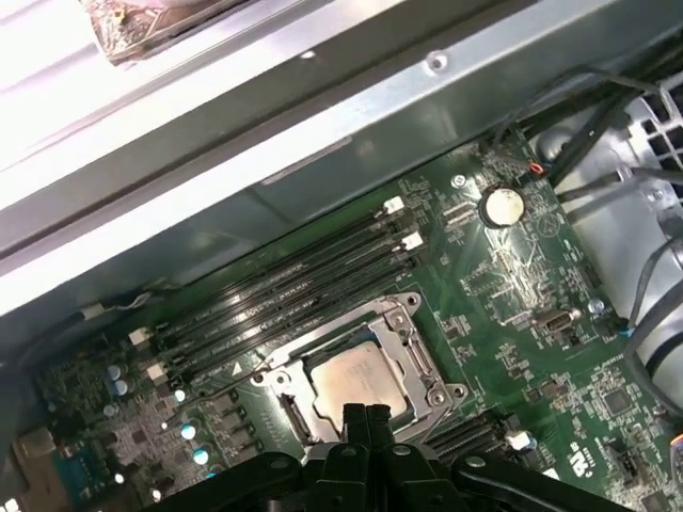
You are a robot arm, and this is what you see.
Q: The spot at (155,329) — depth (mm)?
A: 224
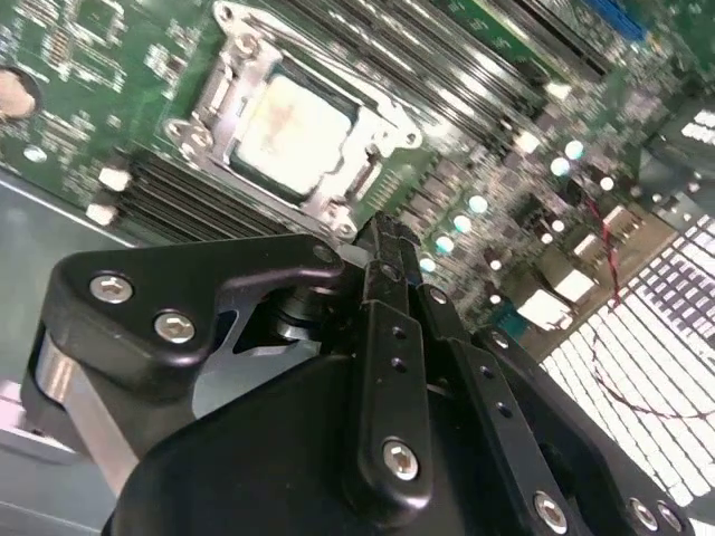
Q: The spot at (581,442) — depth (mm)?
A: 90
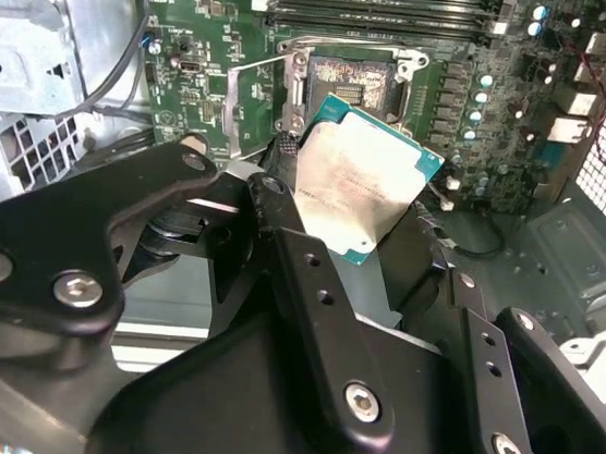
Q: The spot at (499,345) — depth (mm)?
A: 91
